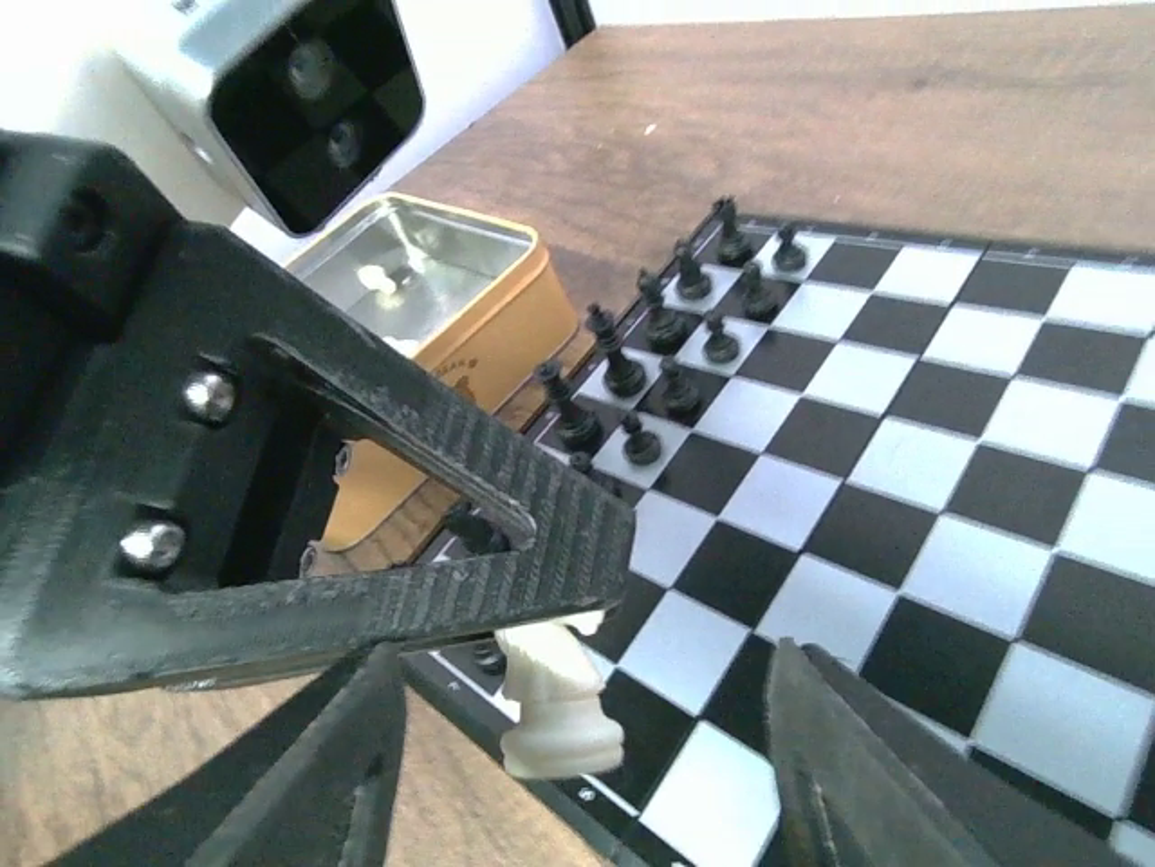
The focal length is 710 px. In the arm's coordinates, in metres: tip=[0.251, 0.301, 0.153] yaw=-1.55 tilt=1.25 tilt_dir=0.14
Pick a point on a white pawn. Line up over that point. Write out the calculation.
White pawn: at (563, 739)
Going straight down, the gripper lands at: (597, 702)
Gap right in the picture ≈ -0.005 m
Gap up in the picture ≈ -0.005 m
Picture right, in the arm's axes = (cos(yaw), sin(yaw)) = (cos(-1.55), sin(-1.55)) = (0.021, -1.000)
Picture up, in the arm's axes = (-sin(yaw), cos(yaw)) = (1.000, 0.021)
Move = gap right × picture right + gap up × picture up = -0.005 × (0.021, -1.000) + (-0.005) × (1.000, 0.021) = (-0.005, 0.005) m
Goal = tip + move = (0.251, 0.301) + (-0.005, 0.005) = (0.246, 0.306) m
Length of the move = √((-0.005)² + 0.005²) = 0.007 m
Lined up already (within 0.02 m)? 0.007 < 0.02, so yes
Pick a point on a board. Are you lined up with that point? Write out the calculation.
Board: at (908, 486)
Going straight down, the gripper lands at: (597, 702)
Gap right in the picture ≈ 0.071 m
Gap up in the picture ≈ 0.111 m
Picture right, in the arm's axes = (cos(yaw), sin(yaw)) = (cos(-1.55), sin(-1.55)) = (0.021, -1.000)
Picture up, in the arm's axes = (-sin(yaw), cos(yaw)) = (1.000, 0.021)
Move = gap right × picture right + gap up × picture up = 0.071 × (0.021, -1.000) + 0.111 × (1.000, 0.021) = (0.112, -0.069) m
Goal = tip + move = (0.251, 0.301) + (0.112, -0.069) = (0.363, 0.232) m
Length of the move = √(0.112² + (-0.069)²) = 0.132 m
Lined up (within 0.02 m)? 0.132 ≥ 0.02, so no
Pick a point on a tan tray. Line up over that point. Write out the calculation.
Tan tray: at (459, 288)
Going straight down, the gripper lands at: (597, 702)
Gap right in the picture ≈ -0.130 m
Gap up in the picture ≈ 0.344 m
Picture right, in the arm's axes = (cos(yaw), sin(yaw)) = (cos(-1.55), sin(-1.55)) = (0.021, -1.000)
Picture up, in the arm's axes = (-sin(yaw), cos(yaw)) = (1.000, 0.021)
Move = gap right × picture right + gap up × picture up = -0.130 × (0.021, -1.000) + 0.344 × (1.000, 0.021) = (0.341, 0.137) m
Goal = tip + move = (0.251, 0.301) + (0.341, 0.137) = (0.592, 0.438) m
Length of the move = √(0.341² + 0.137²) = 0.367 m
Lined up already (within 0.02 m)? 0.367 ≥ 0.02, so no
